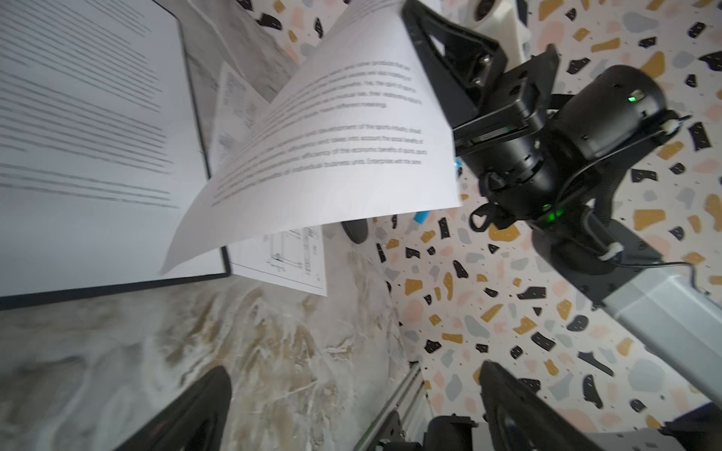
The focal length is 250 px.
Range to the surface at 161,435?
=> 61 mm.
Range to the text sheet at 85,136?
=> 195 mm.
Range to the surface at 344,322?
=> 427 mm.
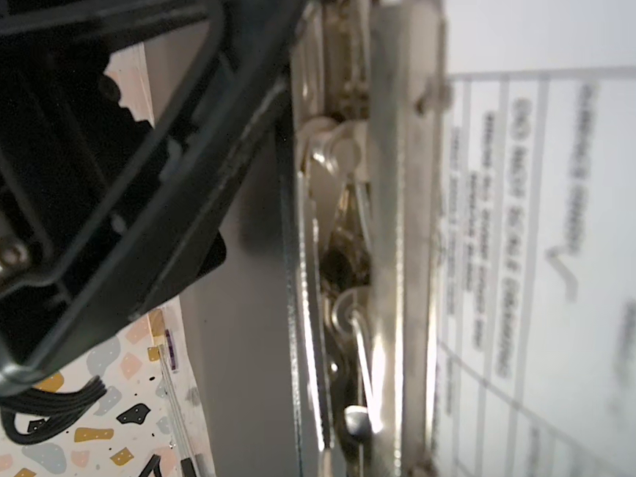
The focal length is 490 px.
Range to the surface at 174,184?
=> 84 mm.
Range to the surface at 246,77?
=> 77 mm.
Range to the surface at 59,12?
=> 81 mm.
